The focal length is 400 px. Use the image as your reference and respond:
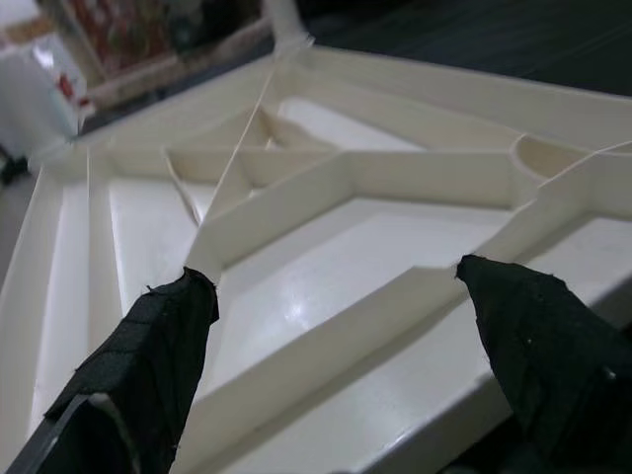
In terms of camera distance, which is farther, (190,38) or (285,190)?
(190,38)

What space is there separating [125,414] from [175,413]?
18mm

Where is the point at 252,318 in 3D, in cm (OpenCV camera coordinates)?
(-3.4, 3.9, 20.4)

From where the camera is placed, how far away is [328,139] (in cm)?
34.2

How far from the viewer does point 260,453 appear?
0.15 metres

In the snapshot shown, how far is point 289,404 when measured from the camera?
0.511 feet

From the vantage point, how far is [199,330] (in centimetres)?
9.1

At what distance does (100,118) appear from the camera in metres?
0.72

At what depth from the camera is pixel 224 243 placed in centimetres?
23.7

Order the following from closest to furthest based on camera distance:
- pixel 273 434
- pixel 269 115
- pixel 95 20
pixel 273 434 → pixel 269 115 → pixel 95 20

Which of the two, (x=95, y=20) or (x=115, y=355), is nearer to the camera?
(x=115, y=355)

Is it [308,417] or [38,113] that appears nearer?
[308,417]

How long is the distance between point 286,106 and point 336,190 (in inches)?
8.99

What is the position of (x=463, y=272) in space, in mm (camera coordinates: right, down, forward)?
(37, 8, 104)

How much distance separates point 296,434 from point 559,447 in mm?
100

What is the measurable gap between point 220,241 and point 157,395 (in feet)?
0.56

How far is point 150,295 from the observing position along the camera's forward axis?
8.3 centimetres

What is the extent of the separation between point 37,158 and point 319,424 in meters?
0.48

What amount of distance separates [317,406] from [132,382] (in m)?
0.10

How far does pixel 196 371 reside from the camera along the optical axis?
0.292 feet

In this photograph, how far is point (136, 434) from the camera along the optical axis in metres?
0.06

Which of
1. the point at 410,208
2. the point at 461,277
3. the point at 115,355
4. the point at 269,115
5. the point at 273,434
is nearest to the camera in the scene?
the point at 115,355

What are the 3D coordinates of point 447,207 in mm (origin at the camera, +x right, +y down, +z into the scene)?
(71, -18, 224)
